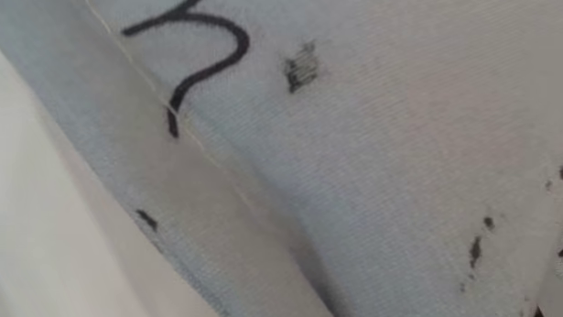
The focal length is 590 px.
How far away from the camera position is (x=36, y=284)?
0.247 m

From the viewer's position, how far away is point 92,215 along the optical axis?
24.8 cm

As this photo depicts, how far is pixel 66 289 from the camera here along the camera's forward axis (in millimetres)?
246

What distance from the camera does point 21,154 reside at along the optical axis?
9.70 inches

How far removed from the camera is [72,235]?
9.69 inches

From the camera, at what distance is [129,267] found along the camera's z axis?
24.6 cm

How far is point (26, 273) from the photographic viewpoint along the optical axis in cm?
24.7
